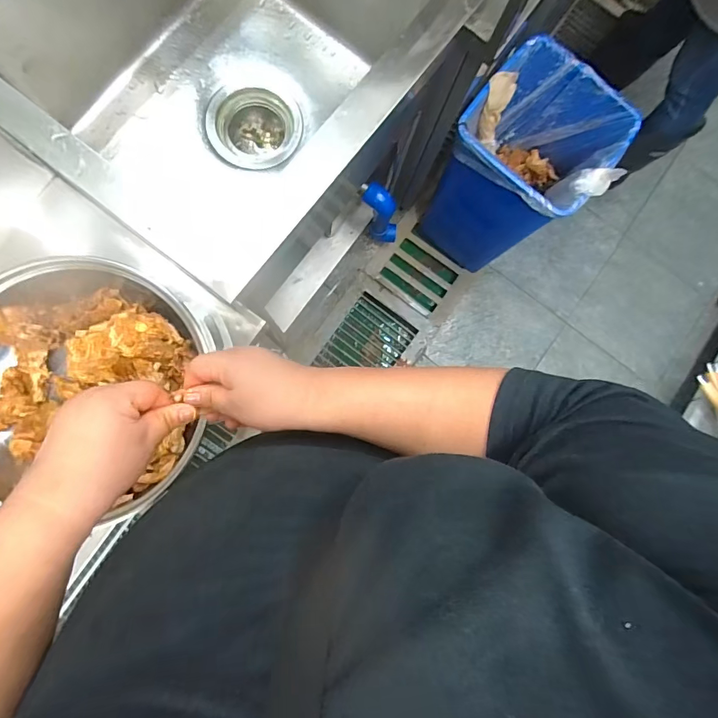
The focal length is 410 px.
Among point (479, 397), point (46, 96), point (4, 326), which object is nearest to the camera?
point (479, 397)

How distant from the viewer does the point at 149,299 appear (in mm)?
571

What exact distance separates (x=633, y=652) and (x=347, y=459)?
22.7 centimetres

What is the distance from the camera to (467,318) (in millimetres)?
1517

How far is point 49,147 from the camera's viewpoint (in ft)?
1.773

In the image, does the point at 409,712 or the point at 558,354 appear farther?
the point at 558,354

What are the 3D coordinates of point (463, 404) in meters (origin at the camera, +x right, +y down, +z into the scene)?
(0.088, 0.038, 0.346)

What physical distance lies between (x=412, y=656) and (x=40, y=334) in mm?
586

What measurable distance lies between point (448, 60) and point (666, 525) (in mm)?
904

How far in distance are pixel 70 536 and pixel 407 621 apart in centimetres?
26.4

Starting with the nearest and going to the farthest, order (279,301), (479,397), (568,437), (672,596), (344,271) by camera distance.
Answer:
(672,596) → (568,437) → (479,397) → (279,301) → (344,271)

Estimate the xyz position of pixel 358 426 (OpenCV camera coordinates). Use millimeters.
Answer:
(0, 61, 368)

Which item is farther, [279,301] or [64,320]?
[279,301]

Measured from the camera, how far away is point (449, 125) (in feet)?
3.223

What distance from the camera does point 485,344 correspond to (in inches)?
59.39

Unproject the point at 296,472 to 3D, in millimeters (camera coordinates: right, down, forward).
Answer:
(-49, 89, 323)

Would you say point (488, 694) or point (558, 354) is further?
point (558, 354)

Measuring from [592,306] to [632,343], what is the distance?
19.4 centimetres

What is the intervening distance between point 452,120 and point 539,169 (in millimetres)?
434

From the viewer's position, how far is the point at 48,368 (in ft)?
1.809

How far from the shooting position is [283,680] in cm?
18.0

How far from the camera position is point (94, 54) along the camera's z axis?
728 mm

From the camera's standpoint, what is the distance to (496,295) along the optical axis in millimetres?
1540
